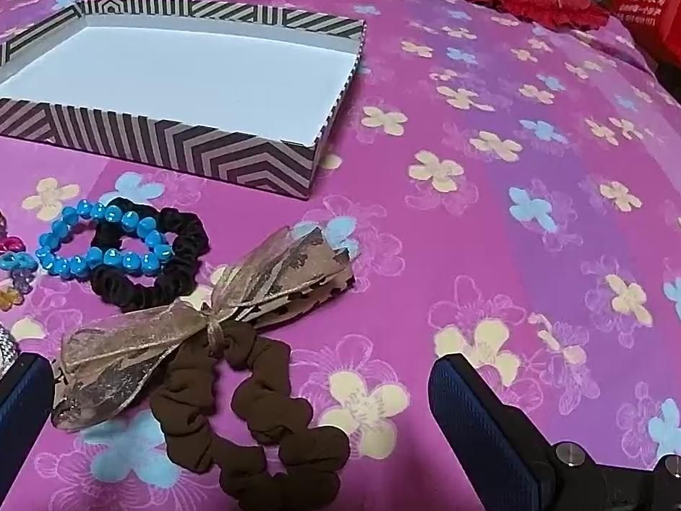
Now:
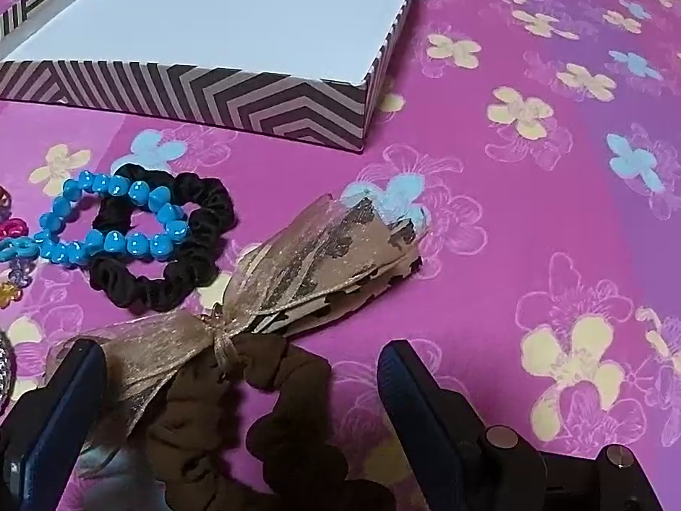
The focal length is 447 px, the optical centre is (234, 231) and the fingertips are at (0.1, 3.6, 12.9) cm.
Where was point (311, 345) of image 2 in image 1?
[274, 336]
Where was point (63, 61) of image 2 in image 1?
[59, 105]
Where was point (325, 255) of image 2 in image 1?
[288, 266]
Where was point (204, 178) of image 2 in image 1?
[183, 213]
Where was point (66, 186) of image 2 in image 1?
[65, 212]
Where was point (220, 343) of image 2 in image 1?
[212, 326]
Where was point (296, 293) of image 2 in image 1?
[268, 291]
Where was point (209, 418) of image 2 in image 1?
[206, 382]
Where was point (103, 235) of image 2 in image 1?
[102, 251]
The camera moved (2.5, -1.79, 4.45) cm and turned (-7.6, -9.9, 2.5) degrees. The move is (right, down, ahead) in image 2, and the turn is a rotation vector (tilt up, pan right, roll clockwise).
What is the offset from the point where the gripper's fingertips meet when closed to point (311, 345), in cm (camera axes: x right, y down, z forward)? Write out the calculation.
In image 1: (274, 336)
Lens distortion: small
Corrected for the turn = (274, 336) rotated by (7.6, 9.9, -2.5) degrees = (356, 274)
Parallax in y = 274 - 345 = -71 px
Pixels from centre = 274 - 231 = 43 px
Depth = (focal length · move down - pixels from centre · move ahead) / parallax = (447 · (-1.79) - 43 · 4.45) / (-71) = (-800.13 - 191.35) / (-71) = -991.48 / (-71) = 14.0 cm
Right of the camera ≈ 2.5 cm
Down from the camera ≈ 3.7 cm
From the fingertips = (right, down, depth) - fingertips = (2.5, 3.7, 14.0) - (0.1, 3.6, 12.9) = (2.4, 0.1, 1.1) cm
Between the fingers? maybe
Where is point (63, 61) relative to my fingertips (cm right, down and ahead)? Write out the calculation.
In image 1: (59, 105)
Lens distortion: noticeable, but triangulation still works here
Corrected for the turn = (59, 105) rotated by (7.6, 9.9, -2.5) degrees = (131, 53)
Parallax in x = 131 - 63 = 68 px
Pixels from centre = 131 - 234 = -103 px
Depth = (focal length · move right - pixels from centre · move ahead) / parallax = (447 · 2.5 - (-103) · 4.45) / 68 = (1117.5 - (-458.35)) / 68 = 1575.85 / 68 = 23.2 cm
Right of the camera ≈ -9.9 cm
Down from the camera ≈ -9.9 cm
From the fingertips = (right, down, depth) - fingertips = (-9.9, -9.9, 23.2) - (0.1, 3.6, 12.9) = (-10.0, -13.5, 10.3) cm
Between the fingers? no
